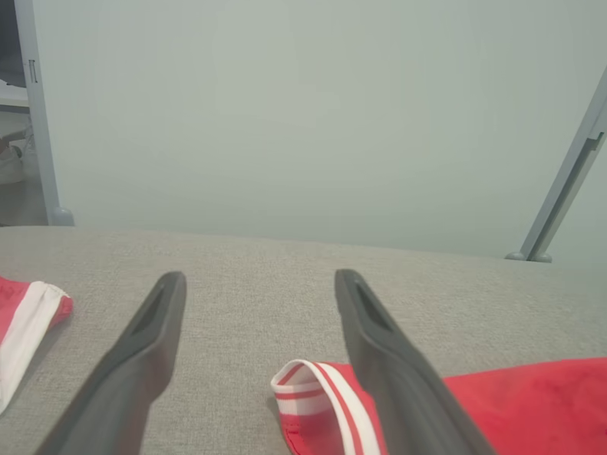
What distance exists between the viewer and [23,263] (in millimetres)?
323

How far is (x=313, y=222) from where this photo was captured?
76.9 cm

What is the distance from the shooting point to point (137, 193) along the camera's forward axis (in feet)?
2.308

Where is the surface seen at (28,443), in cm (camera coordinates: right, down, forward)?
(-14.3, 11.3, 17.2)

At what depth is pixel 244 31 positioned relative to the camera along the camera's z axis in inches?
24.05

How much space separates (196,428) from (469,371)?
195 millimetres

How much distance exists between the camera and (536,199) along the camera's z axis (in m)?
0.802

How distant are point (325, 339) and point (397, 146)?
519 mm

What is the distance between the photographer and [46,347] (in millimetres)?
229

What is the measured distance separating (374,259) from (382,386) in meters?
0.357

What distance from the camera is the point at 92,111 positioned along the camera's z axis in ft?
2.078

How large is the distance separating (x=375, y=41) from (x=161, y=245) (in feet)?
1.597

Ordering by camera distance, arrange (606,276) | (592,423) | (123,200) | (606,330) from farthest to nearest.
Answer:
(123,200) → (606,276) → (606,330) → (592,423)

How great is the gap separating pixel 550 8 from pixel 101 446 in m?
0.829

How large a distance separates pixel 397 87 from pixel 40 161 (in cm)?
65.7

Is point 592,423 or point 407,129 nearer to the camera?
point 592,423

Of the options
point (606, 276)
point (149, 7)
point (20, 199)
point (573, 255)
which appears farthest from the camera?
point (20, 199)

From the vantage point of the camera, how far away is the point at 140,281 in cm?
31.7

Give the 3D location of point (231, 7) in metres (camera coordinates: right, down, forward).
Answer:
(-0.112, -0.341, 0.595)

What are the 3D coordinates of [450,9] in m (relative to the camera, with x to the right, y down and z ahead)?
(0.230, -0.343, 0.634)

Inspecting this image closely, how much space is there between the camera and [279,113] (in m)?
0.670

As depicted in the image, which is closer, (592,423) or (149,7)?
(592,423)

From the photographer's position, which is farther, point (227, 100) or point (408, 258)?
point (227, 100)
